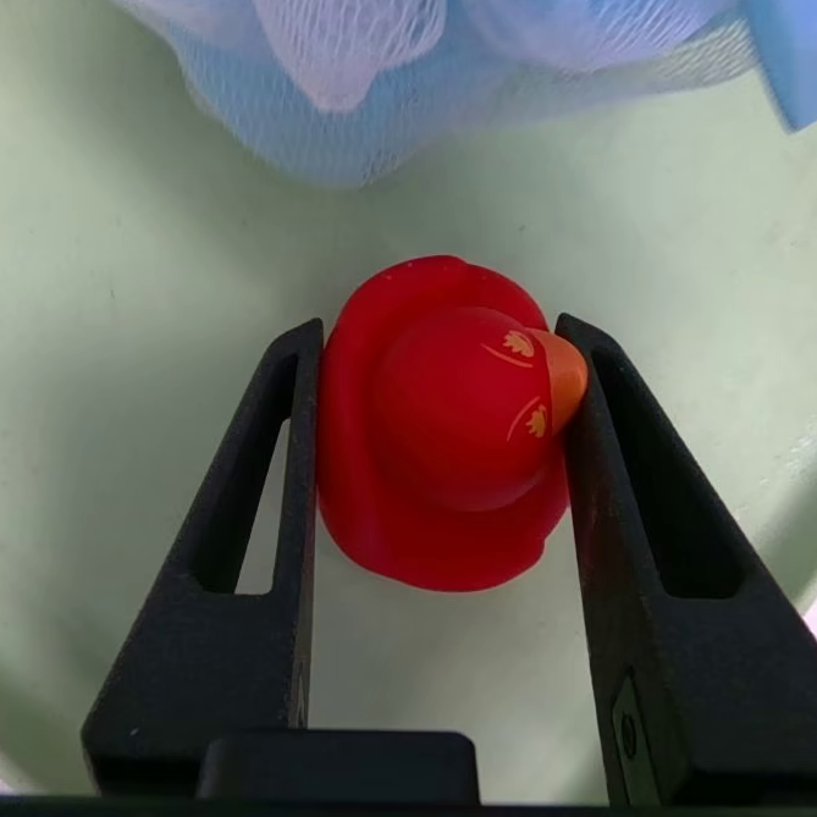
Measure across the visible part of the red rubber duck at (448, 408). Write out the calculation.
Physical size ≈ 4.8 cm
Edge pixels: (420, 586), (471, 265)
Size in pixels = √((471 − 420)² + (586 − 265)²) = 325 px
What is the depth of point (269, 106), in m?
0.099
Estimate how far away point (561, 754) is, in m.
0.140
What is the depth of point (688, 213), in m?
0.153
